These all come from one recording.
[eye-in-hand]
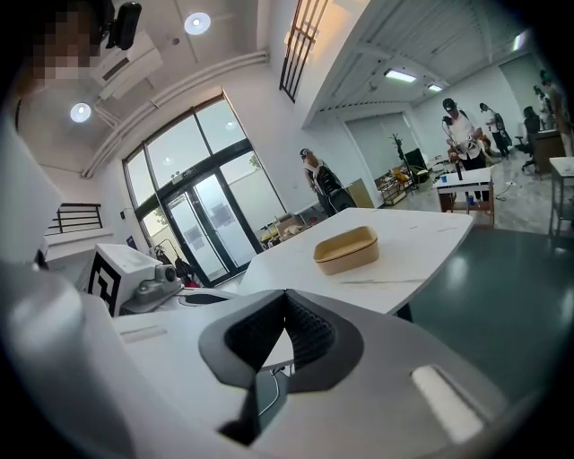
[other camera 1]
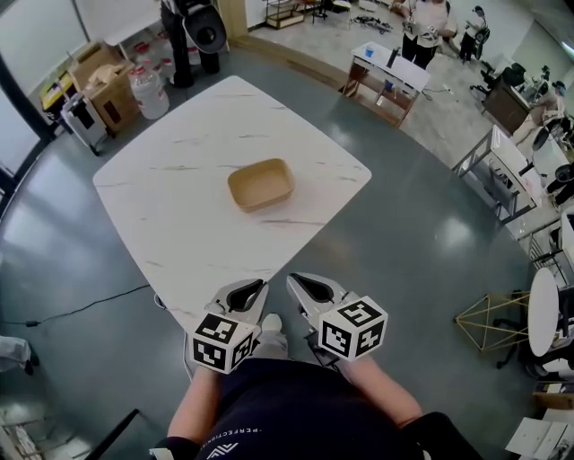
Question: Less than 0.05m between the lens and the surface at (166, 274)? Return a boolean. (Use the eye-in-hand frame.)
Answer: False

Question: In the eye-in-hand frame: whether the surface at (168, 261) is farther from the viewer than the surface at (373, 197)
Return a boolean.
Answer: False

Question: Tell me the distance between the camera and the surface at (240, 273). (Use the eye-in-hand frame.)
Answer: Approx. 3.07m.

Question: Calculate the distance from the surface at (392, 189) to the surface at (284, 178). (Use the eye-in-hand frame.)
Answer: Approx. 2.89m.

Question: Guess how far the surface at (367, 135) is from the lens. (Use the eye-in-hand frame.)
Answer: Approx. 3.07m.

